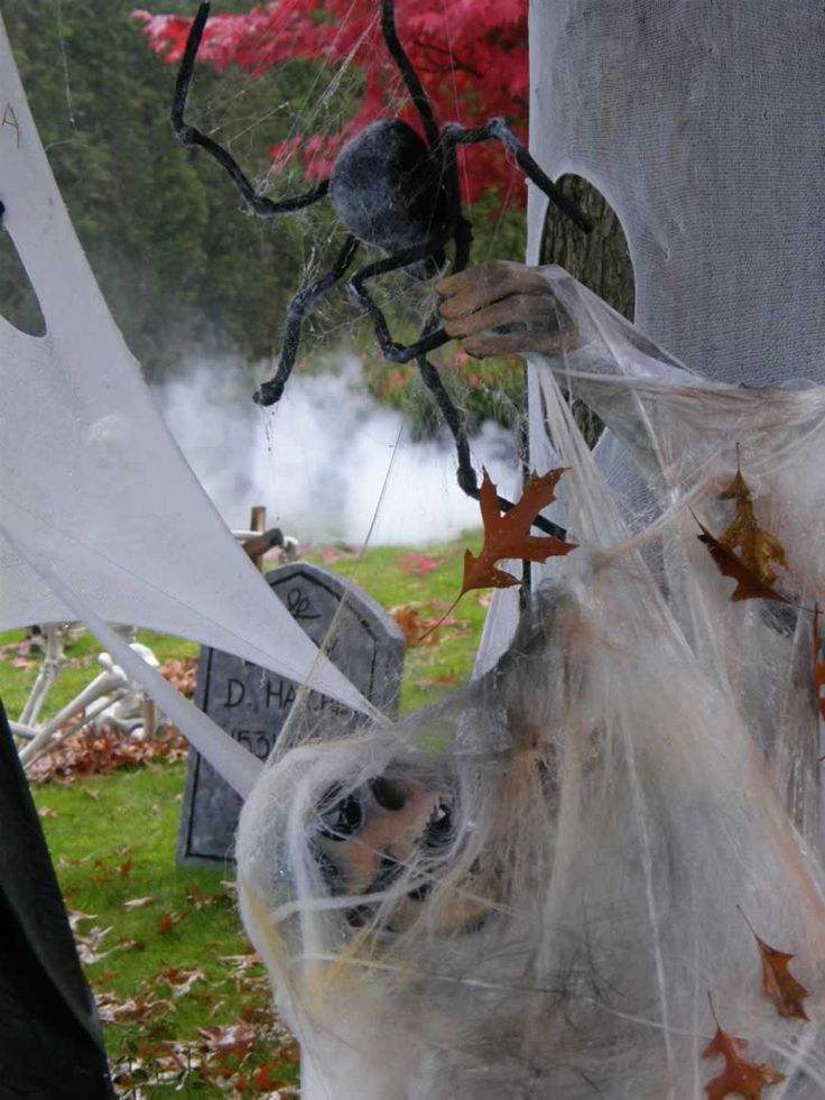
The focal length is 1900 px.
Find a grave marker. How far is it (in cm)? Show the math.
Pixel: (276, 694)
Edges: (177, 860), (361, 591)
Apparent span = √((361 − 177)² + (860 − 591)²) = 326 px
Actual span ≈ 56.0 cm
Distance from the camera = focal length × actual span / apparent span = 1900 × 56.0 / 326 = 326.4 cm
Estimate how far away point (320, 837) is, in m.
1.449
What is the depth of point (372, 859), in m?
1.447
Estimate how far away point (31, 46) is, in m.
4.079
